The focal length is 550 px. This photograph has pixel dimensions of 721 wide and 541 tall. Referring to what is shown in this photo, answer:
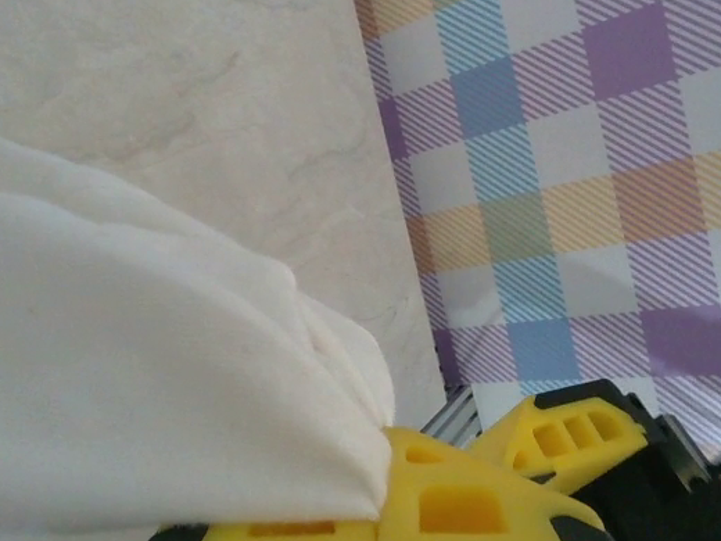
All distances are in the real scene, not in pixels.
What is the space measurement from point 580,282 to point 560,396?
560 mm

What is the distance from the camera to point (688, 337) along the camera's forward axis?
0.645 m

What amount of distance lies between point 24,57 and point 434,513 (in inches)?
15.71

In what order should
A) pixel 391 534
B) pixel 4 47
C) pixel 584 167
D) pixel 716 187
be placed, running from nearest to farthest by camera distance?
1. pixel 391 534
2. pixel 4 47
3. pixel 716 187
4. pixel 584 167

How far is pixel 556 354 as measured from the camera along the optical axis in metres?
0.737

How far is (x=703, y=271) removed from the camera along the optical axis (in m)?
0.619

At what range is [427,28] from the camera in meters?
0.726

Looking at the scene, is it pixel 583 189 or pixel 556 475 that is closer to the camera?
pixel 556 475

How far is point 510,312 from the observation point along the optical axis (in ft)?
2.485

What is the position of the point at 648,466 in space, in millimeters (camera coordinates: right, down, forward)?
(100, 68, 187)

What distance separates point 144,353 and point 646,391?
0.745m

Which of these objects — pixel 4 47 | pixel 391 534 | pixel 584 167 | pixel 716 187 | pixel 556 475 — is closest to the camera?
pixel 391 534

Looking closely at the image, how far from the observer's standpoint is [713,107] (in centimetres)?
57.6

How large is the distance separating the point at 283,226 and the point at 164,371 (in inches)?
18.44

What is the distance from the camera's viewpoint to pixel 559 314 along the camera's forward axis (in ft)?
2.367

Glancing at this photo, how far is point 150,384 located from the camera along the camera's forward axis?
0.068 meters

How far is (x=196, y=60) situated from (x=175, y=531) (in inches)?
18.62

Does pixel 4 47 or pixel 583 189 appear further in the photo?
pixel 583 189

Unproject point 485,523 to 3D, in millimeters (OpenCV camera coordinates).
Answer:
(16, 33, 71)

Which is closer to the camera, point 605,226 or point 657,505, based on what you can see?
point 657,505

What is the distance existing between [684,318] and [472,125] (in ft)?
1.171

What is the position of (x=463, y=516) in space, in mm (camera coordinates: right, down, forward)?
(14, 33, 73)

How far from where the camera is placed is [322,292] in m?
0.566
